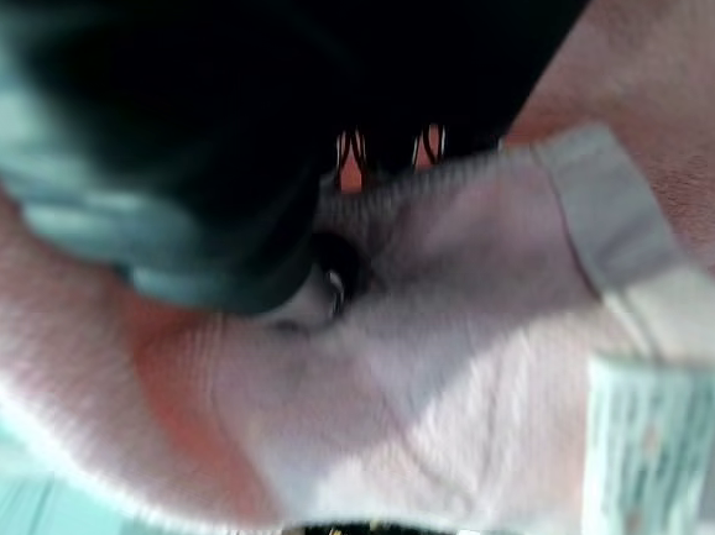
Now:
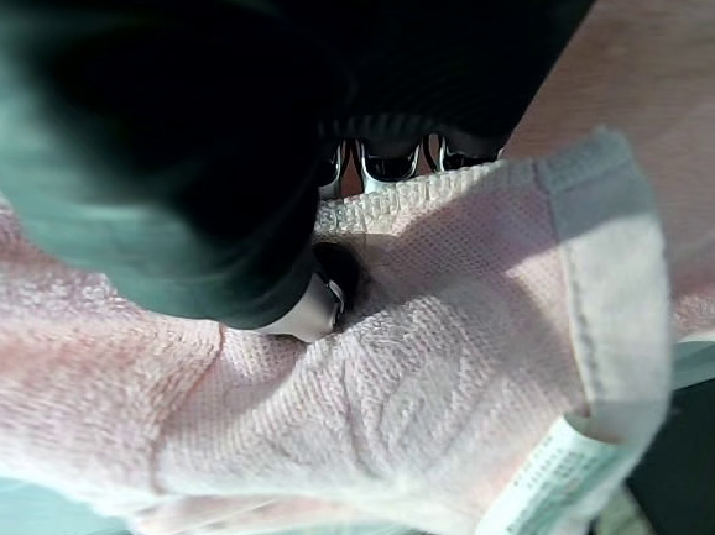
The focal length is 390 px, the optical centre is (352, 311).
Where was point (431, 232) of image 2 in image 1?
moved
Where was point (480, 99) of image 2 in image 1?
on the gripper
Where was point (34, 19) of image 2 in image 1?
on the gripper
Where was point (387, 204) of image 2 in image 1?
moved
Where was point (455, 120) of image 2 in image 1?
on the gripper
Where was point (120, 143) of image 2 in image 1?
on the gripper
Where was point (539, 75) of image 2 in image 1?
on the gripper
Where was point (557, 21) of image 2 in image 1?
on the gripper
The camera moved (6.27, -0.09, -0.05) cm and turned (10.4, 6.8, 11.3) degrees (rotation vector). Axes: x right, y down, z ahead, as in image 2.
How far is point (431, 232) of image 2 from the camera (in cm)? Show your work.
Same point in image 1: it moved, so can't triangulate
Estimated depth ≈ 9.2 cm
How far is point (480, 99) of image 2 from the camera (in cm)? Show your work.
Same point in image 1: it moves with the camera, so can't triangulate
Estimated depth ≈ 8.8 cm
